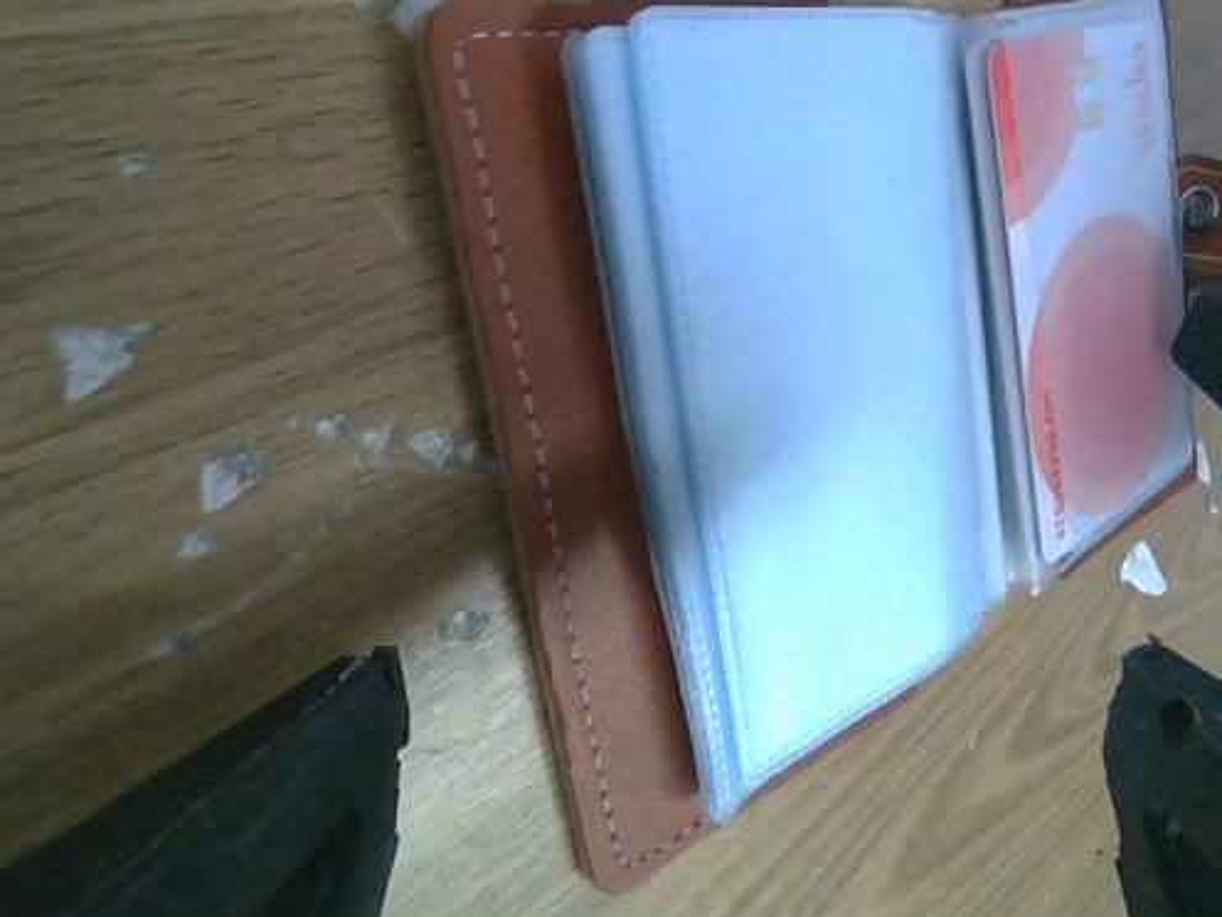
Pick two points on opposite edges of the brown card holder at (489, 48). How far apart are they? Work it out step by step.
True size ≈ 10.3 cm
Edges: (532, 0), (598, 885)
Apparent size = √((598 - 532)² + (885 - 0)²) = 887 px
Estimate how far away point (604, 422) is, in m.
0.110
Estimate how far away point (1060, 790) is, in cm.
19.3
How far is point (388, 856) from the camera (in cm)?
9.5
